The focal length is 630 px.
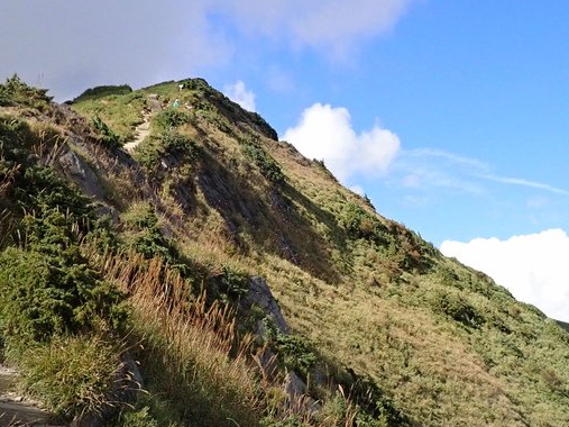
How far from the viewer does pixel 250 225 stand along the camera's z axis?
26008mm

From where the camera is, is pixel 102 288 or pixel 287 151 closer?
pixel 102 288

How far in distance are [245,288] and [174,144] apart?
1363cm

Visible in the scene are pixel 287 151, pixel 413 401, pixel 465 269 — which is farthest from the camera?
pixel 287 151

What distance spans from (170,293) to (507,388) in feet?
53.7

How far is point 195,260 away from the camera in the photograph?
12.7m

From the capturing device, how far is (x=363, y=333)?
64.4 feet

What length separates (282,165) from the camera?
37.9m

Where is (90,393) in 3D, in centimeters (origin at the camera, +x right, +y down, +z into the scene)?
(-161, 147, 527)

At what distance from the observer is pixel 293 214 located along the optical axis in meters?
30.1

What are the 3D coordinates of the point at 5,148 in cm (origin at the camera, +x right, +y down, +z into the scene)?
(-422, -97, 919)

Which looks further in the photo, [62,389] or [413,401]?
[413,401]

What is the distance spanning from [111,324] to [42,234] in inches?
94.3

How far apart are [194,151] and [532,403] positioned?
15269 millimetres

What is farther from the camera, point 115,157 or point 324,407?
point 115,157

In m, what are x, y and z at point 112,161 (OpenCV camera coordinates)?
(-5.24, -1.59, 18.78)

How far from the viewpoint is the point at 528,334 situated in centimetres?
3017

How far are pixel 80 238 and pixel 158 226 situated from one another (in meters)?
4.71

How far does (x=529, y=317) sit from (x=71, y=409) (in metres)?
31.7

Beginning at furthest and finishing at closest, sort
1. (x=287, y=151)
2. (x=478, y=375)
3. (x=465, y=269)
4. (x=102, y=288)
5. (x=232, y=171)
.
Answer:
(x=287, y=151) → (x=465, y=269) → (x=232, y=171) → (x=478, y=375) → (x=102, y=288)

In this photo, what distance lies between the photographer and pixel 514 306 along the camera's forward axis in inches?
1340

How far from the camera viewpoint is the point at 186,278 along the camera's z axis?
10.8 meters

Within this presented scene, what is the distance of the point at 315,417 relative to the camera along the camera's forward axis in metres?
8.26
